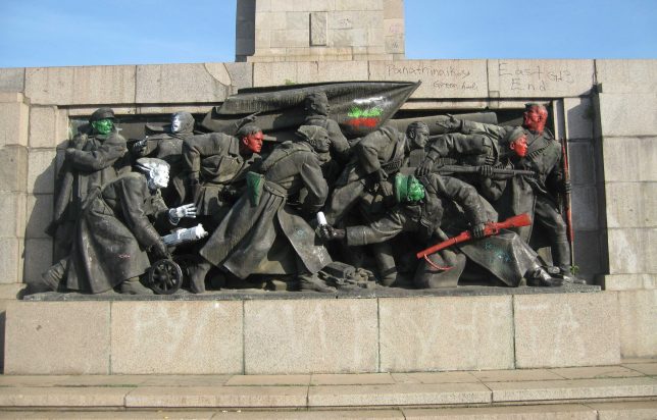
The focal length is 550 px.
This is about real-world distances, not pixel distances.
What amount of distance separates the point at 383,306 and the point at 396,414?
5.02 feet

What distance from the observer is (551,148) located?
8.23m

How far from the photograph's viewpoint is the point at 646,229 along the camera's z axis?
27.3 feet

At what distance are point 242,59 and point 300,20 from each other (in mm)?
1434

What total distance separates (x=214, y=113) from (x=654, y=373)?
709 centimetres

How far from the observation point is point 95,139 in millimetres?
8242

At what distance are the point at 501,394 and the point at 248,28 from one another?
314 inches

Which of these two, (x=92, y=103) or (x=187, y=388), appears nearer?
(x=187, y=388)

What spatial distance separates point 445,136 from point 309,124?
2.01 metres

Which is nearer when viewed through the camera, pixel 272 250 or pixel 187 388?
pixel 187 388

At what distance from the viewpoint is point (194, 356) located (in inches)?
277

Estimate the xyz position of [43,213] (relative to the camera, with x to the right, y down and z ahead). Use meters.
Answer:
(-4.42, 0.06, 8.52)

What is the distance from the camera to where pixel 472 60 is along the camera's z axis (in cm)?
891

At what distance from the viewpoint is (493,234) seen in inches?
300

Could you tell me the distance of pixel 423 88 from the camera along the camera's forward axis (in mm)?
8773

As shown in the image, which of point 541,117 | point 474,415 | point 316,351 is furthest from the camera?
point 541,117

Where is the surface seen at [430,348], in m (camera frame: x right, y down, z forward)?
(1.29, 1.76, 7.00)

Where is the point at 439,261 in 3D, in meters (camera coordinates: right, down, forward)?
(1.52, 0.71, 7.55)

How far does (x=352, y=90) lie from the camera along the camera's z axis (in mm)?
8422

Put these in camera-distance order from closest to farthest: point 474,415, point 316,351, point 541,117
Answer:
point 474,415 → point 316,351 → point 541,117

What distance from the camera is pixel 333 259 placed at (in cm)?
803

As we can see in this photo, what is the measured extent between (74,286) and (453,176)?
557 centimetres
